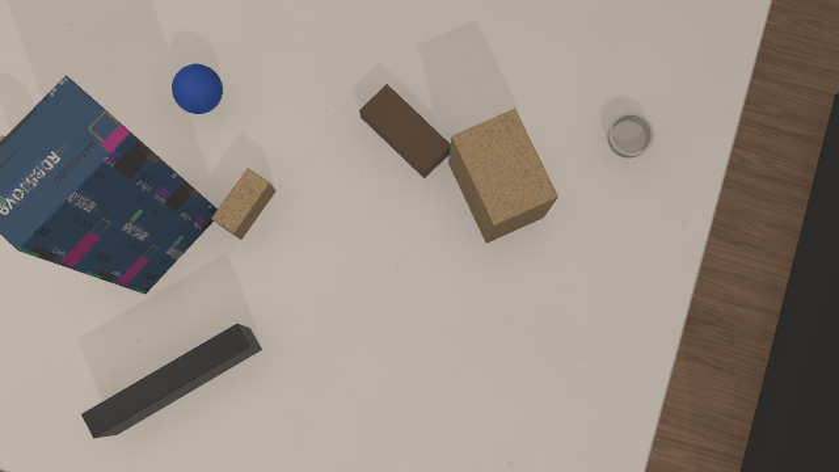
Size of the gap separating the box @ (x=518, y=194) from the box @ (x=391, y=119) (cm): 0.5
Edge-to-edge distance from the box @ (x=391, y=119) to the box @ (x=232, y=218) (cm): 9.8
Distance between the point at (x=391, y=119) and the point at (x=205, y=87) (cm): 15.9
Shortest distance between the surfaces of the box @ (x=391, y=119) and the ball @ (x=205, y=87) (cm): 12.0
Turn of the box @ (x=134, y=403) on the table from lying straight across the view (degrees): 31
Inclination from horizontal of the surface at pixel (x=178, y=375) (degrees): 0
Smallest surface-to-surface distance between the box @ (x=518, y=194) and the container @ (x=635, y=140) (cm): 7.8
